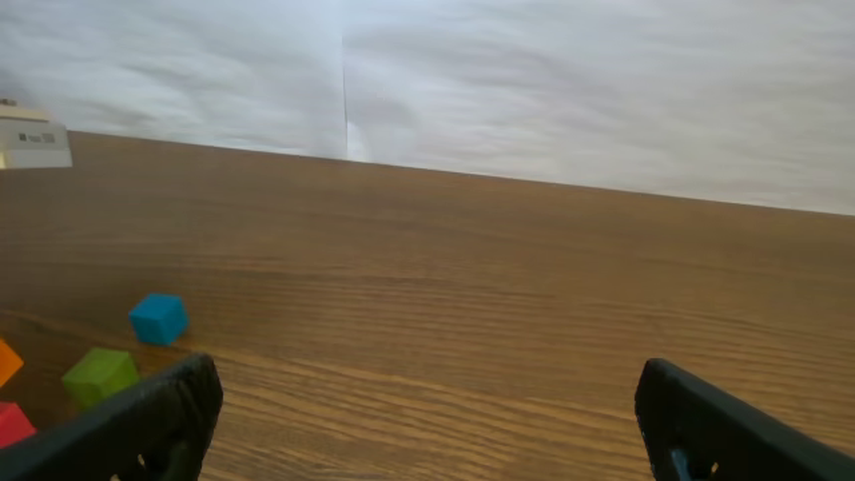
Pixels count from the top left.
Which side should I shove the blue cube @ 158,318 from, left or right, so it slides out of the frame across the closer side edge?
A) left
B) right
B
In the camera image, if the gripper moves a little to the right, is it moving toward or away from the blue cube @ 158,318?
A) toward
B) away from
B
